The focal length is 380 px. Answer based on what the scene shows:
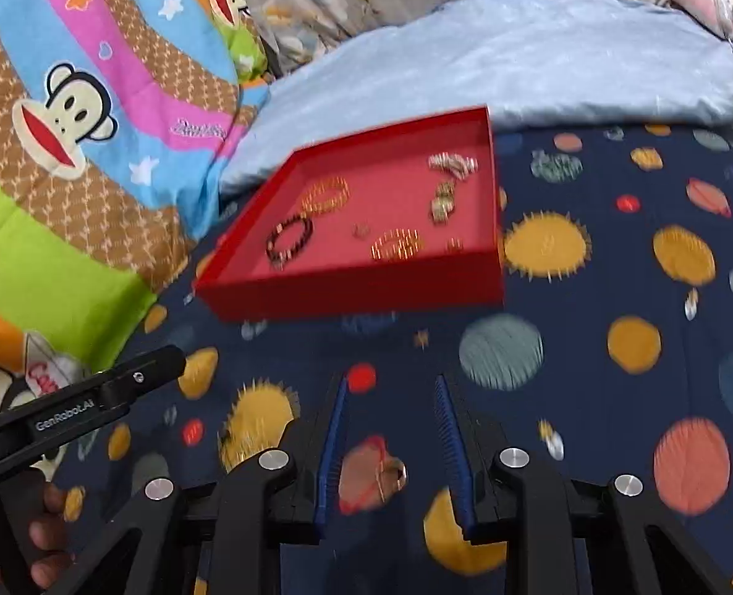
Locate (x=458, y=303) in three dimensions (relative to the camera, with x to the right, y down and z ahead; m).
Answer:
(0.059, 0.004, 0.242)

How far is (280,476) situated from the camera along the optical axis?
0.243ft

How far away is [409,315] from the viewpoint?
0.26 meters

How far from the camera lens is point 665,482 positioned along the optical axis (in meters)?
0.12

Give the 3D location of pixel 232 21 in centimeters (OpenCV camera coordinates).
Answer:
(-38.6, -75.8, 80.7)

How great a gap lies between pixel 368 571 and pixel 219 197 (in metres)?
0.53

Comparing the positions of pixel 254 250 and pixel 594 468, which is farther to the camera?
pixel 254 250

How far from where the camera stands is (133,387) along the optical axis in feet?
0.51

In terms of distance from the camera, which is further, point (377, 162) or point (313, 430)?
point (377, 162)

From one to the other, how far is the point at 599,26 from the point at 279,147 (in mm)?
766

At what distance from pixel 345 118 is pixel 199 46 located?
48.7cm

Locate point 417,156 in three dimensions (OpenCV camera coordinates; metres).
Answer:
(0.057, -0.161, 0.414)

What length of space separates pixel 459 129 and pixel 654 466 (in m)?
0.37

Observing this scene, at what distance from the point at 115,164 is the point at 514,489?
66.1cm

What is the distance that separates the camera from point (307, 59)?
3.588 ft

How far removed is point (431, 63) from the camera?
600 mm

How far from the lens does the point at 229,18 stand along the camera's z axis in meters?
0.80

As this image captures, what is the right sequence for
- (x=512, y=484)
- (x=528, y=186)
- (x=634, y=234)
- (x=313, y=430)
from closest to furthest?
(x=512, y=484) → (x=313, y=430) → (x=634, y=234) → (x=528, y=186)

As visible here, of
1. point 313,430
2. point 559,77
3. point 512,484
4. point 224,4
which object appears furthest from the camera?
point 224,4

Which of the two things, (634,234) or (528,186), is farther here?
(528,186)

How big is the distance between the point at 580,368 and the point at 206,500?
191mm

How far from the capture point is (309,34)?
102.9cm

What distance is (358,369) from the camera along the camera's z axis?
244 millimetres
